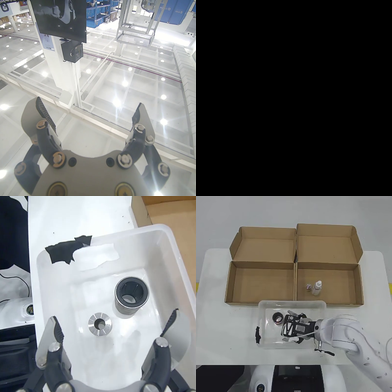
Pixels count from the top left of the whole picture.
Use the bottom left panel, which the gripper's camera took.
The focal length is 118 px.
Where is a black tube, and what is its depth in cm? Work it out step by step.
Pixel: (129, 307)
Edges: (118, 282), (141, 307)
Apparent span = sqrt((141 - 118)**2 + (307 - 282)**2) = 34 px
True span ~ 5.0 cm
Distance = focal length * true span / apparent span = 118 * 5.0 / 34 = 17.4 cm
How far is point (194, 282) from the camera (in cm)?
24.1
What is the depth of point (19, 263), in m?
0.440
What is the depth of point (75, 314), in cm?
24.2
